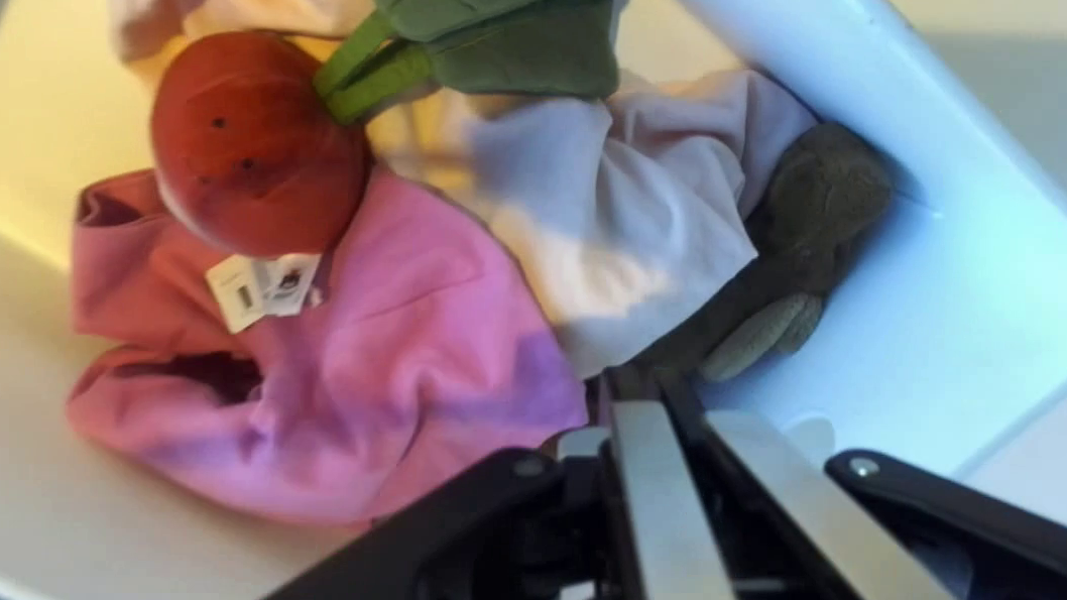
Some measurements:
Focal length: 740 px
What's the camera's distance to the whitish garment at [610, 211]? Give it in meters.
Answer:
0.266 meters
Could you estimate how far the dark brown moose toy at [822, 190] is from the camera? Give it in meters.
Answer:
0.280 meters
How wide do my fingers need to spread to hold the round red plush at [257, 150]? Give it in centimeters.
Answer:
7.2 centimeters
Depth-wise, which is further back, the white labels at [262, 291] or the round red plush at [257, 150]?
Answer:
the white labels
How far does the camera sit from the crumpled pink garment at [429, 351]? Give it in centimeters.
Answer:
27.0 centimeters
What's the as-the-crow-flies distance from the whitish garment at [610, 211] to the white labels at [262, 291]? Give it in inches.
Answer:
5.7 inches
